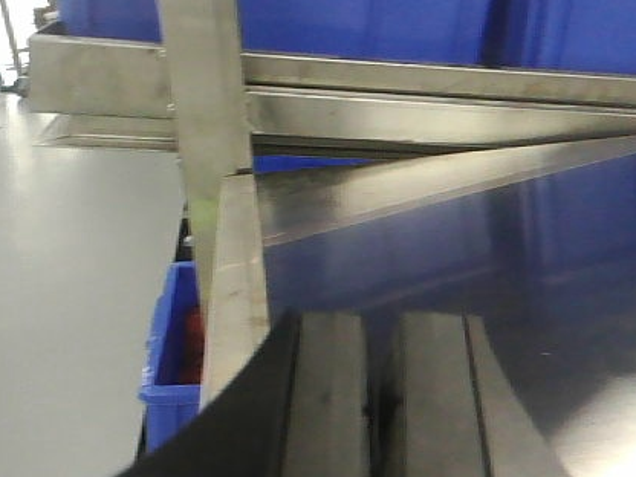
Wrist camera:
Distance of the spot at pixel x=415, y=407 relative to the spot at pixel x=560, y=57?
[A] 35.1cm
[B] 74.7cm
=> [B]
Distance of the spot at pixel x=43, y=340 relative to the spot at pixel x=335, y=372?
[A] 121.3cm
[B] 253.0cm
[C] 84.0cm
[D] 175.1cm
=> [D]
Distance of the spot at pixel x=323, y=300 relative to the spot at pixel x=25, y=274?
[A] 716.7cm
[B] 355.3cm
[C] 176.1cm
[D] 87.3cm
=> [C]
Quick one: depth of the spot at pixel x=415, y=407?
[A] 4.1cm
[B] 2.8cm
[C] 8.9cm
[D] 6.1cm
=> [C]
